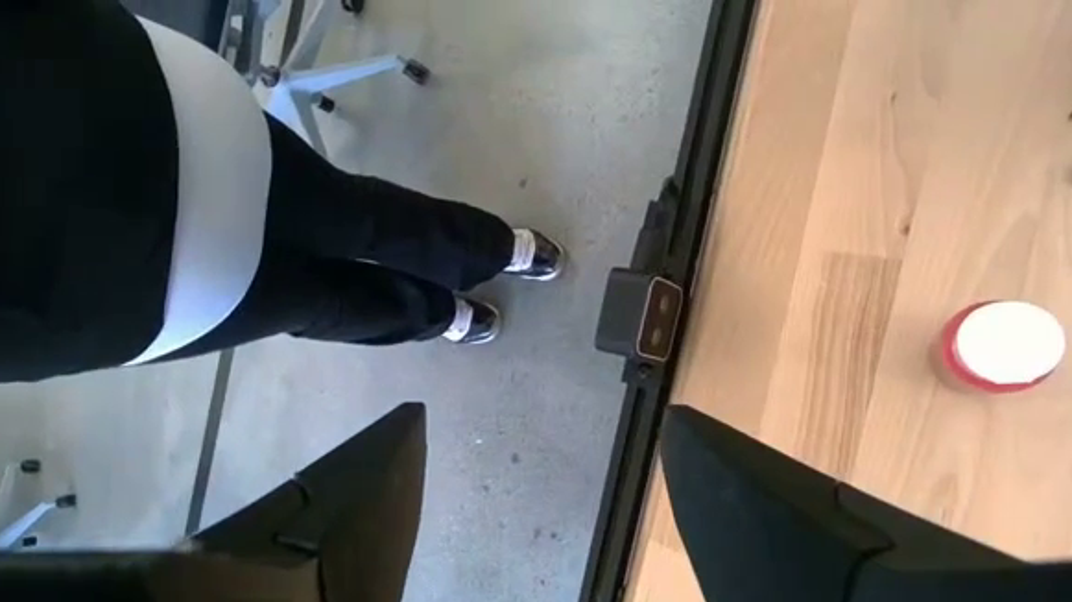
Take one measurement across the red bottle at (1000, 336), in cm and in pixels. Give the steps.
Actual size ≈ 3.1 cm
Edge pixels: (1000, 301), (1000, 392)
Apparent size = 392 − 301 = 91 px
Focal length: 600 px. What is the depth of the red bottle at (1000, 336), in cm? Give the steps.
Distance from the camera = focal length × actual size / apparent size = 600 × 3.1 / 91 = 20.4 cm
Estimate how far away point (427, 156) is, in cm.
157.6
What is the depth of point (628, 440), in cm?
36.5
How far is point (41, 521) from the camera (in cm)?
249.2
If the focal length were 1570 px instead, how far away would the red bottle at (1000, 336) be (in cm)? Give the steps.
Distance from the camera = focal length × actual size / apparent size = 1570 × 3.1 / 91 = 53.5 cm
